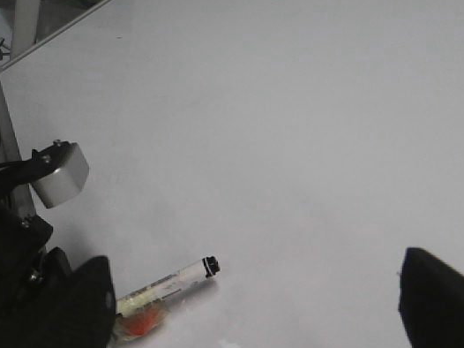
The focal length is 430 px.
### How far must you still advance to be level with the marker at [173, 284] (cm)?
20.0 centimetres

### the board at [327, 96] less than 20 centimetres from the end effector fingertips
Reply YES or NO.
NO

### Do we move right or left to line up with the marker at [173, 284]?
left

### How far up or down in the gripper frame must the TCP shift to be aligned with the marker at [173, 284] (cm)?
14.5 centimetres down

